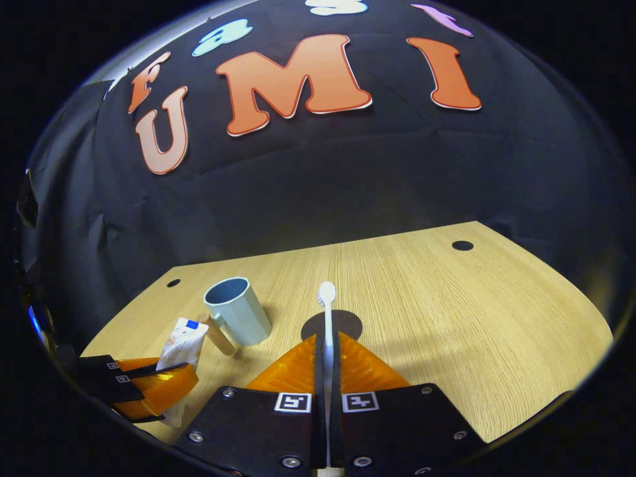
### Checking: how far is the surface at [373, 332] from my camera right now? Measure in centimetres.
23.2 centimetres

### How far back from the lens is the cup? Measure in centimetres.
22.6 centimetres

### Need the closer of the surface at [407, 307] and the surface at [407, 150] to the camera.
the surface at [407, 307]

